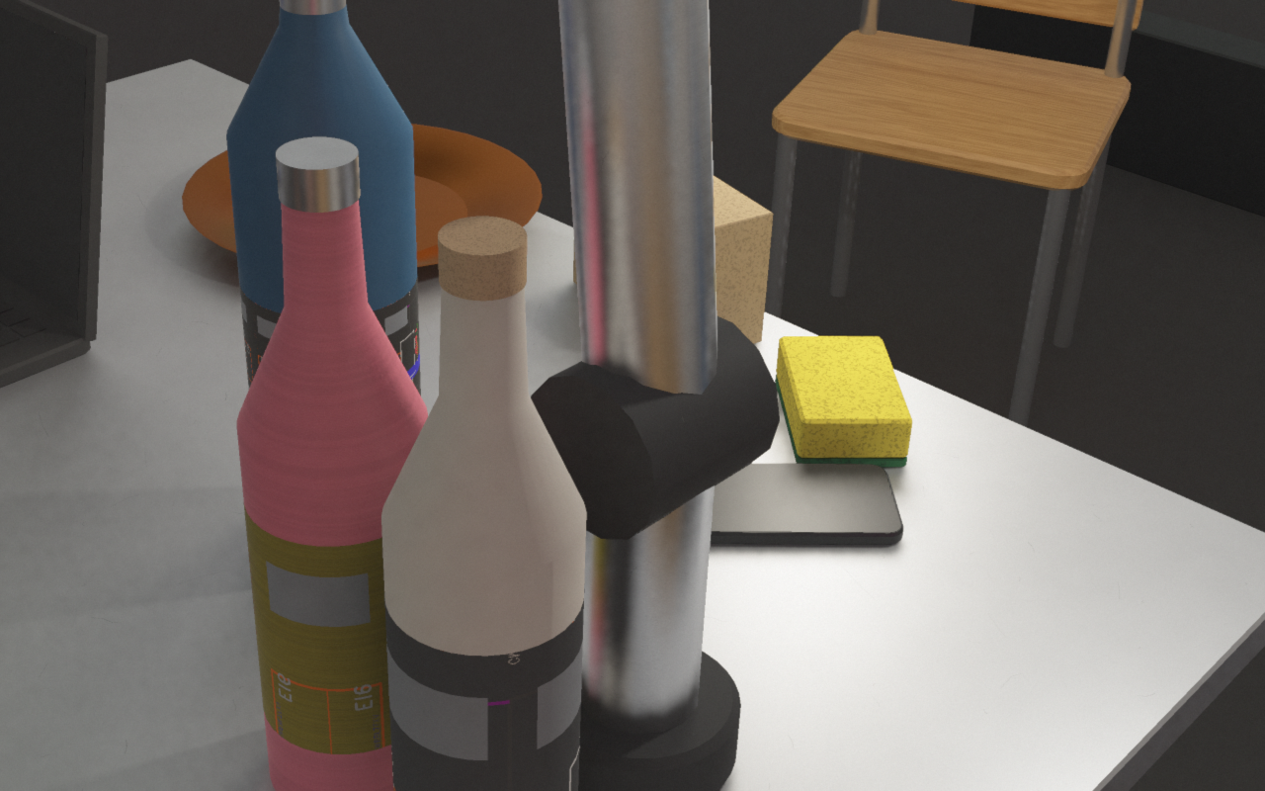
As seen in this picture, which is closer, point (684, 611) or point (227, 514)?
point (684, 611)

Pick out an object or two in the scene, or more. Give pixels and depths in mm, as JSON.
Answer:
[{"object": "phone", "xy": [806, 505], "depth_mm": 966}]

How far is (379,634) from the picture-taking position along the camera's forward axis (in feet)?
2.330

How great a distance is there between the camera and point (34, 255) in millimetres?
1104

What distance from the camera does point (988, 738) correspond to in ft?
2.692

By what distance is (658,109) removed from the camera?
62.3 cm

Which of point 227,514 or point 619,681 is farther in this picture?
point 227,514

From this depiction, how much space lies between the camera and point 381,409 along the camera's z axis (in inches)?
26.29

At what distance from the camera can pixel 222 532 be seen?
0.937 metres

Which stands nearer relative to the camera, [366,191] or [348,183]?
[348,183]

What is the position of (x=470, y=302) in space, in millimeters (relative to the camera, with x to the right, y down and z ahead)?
(-54, -31, 579)

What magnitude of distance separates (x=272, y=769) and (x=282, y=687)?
0.061 meters

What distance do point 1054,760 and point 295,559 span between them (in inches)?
14.56

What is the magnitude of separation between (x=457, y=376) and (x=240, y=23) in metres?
3.553

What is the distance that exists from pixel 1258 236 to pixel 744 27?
4.506ft

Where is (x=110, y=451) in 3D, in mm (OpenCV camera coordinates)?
(-303, 32, 1000)

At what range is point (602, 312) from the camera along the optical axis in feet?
2.183

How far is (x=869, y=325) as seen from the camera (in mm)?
2830
